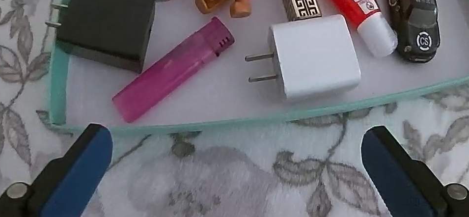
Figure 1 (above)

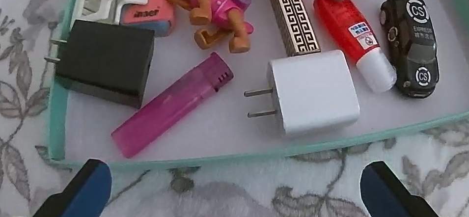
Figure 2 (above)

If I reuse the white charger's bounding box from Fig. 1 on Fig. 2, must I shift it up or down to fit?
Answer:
down
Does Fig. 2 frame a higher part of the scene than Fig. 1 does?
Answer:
yes
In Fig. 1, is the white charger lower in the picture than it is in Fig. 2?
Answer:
no
